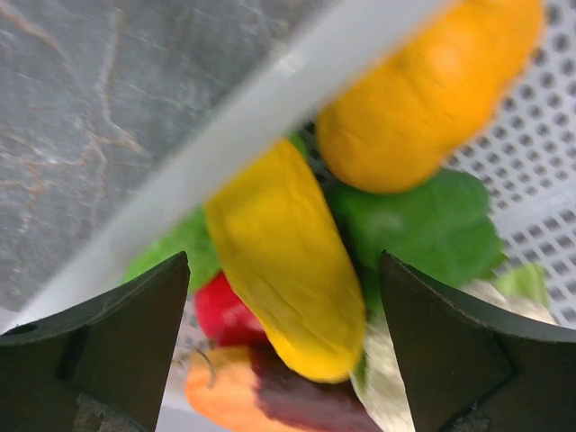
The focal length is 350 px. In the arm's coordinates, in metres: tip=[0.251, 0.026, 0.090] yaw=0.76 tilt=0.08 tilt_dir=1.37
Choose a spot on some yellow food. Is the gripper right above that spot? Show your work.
Yellow food: at (284, 260)
Spot straight below the gripper: (281, 265)
Gap right in the image ≈ 0.001 m
Gap up in the image ≈ 0.021 m
Image right, in the arm's axes = (cos(yaw), sin(yaw)) = (cos(0.76), sin(0.76)) = (0.725, 0.689)
Image up, in the arm's axes = (-sin(yaw), cos(yaw)) = (-0.689, 0.725)
Move = gap right · image right + gap up · image up = 0.001 · (0.725, 0.689) + 0.021 · (-0.689, 0.725) = (-0.014, 0.016) m
New position = tip + move = (0.251, 0.026) + (-0.014, 0.016) = (0.237, 0.042) m
Length of the move = √((-0.014)² + 0.016²) = 0.021 m
Lined up (within 0.02 m)? 0.021 ≥ 0.02, so no
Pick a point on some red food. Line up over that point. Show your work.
Red food: at (227, 321)
Spot straight below the gripper: (281, 265)
Gap right in the image ≈ -0.030 m
Gap up in the image ≈ -0.055 m
Image right, in the arm's axes = (cos(yaw), sin(yaw)) = (cos(0.76), sin(0.76)) = (0.725, 0.689)
Image up, in the arm's axes = (-sin(yaw), cos(yaw)) = (-0.689, 0.725)
Move = gap right · image right + gap up · image up = -0.030 · (0.725, 0.689) + (-0.055) · (-0.689, 0.725) = (0.016, -0.061) m
New position = tip + move = (0.251, 0.026) + (0.016, -0.061) = (0.267, -0.035) m
Length of the move = √(0.016² + (-0.061)²) = 0.063 m
Already lined up (within 0.02 m)? 0.063 ≥ 0.02, so no
